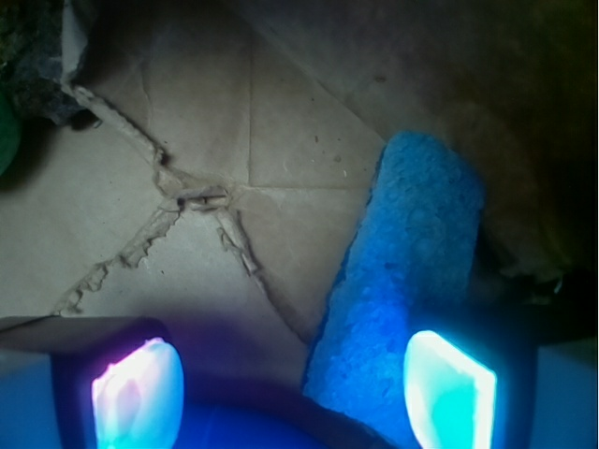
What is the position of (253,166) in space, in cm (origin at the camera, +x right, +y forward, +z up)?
(-0.9, 9.3, 1.9)

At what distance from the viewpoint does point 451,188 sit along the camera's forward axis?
0.259 feet

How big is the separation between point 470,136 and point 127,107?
0.315 feet

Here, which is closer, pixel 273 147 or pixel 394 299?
pixel 394 299

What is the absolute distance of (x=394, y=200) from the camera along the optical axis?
0.261 ft

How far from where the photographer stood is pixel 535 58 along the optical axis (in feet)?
0.207

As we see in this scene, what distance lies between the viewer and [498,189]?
8.0 centimetres

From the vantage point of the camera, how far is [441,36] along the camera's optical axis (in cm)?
7.6

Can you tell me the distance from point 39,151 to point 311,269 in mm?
96

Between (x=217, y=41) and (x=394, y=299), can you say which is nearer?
(x=394, y=299)

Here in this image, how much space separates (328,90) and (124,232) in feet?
0.250

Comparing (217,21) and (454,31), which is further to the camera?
(217,21)

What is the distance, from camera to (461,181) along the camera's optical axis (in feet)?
0.262

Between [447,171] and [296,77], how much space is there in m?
0.053

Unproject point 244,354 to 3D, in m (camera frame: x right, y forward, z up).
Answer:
(-0.012, 0.089, -0.036)

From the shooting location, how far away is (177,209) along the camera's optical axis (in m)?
0.092

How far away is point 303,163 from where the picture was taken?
9.3 cm

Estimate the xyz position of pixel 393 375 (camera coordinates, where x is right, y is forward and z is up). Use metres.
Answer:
(0.026, 0.071, -0.034)

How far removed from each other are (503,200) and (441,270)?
0.091 ft

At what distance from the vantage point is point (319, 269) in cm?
9.0

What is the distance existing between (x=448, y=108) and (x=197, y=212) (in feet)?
0.254
